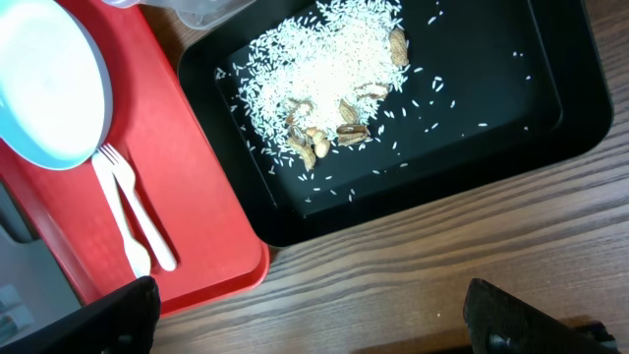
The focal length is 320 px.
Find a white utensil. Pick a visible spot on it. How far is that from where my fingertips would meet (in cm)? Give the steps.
Where the fingertips would meet: pixel (310, 293), depth ≈ 9.5 cm
White utensil: pixel (121, 167), depth ≈ 34.9 cm
Ahead = object depth - fingertip depth = 34.9 - 9.5 = 25.4 cm
Right of the fingertips ≈ -20.9 cm
Down from the fingertips ≈ -4.4 cm
Straight-line distance = √(ahead² + right² + down²) = √(25.4² + (-20.9)² + (-4.4)²) = 33.2 cm
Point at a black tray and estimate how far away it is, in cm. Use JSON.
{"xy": [546, 113], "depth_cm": 23.3}
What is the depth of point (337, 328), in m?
0.34
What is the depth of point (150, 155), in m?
0.34
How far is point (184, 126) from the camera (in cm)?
32.0
